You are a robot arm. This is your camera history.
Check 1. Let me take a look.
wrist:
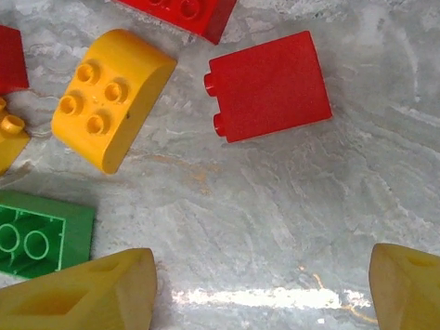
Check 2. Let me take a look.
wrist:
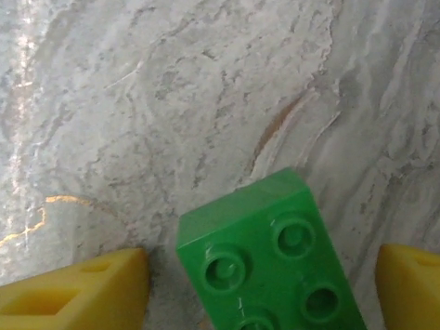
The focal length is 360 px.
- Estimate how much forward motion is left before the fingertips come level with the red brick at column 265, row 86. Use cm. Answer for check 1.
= 5.3
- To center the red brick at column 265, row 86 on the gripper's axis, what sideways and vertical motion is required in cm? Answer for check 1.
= right: 0.1, up: 3.0
